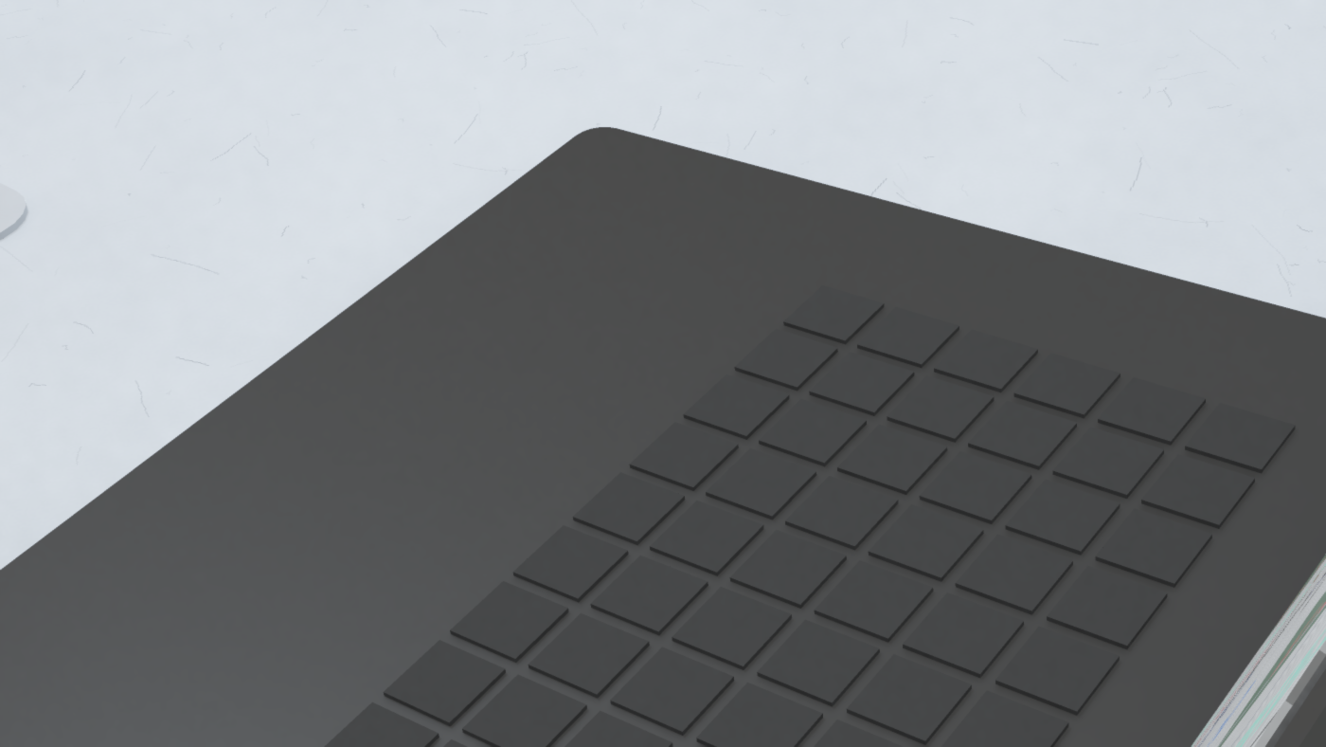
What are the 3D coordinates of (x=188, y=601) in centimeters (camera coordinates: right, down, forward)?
(-9.3, 4.5, 44.3)

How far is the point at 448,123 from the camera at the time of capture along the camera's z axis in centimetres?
61.4

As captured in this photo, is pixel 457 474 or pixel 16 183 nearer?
pixel 457 474

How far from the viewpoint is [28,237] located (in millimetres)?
589

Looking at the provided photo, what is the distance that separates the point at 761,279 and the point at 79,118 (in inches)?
9.13

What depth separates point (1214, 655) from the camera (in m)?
0.400

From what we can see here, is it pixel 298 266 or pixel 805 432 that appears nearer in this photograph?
pixel 805 432

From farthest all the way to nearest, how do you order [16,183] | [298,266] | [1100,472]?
[16,183], [298,266], [1100,472]

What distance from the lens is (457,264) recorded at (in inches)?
20.99

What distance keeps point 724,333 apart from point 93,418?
5.77 inches

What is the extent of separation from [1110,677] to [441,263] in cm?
20.4

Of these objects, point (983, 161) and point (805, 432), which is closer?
point (805, 432)

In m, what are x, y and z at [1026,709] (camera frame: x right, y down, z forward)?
(0.063, 0.058, 0.393)

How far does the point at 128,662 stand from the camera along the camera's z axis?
16.96 inches

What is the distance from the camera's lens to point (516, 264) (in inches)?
20.87

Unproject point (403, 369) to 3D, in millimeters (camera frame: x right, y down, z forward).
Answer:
(-57, -1, 500)

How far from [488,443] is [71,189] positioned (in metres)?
0.191

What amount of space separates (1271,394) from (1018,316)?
0.059 meters

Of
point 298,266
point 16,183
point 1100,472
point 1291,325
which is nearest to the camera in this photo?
point 1100,472

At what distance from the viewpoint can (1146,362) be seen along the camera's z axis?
472mm

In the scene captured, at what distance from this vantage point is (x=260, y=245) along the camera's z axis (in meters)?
0.573

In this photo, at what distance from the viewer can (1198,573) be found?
0.418 metres

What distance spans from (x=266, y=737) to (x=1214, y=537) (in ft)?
0.588
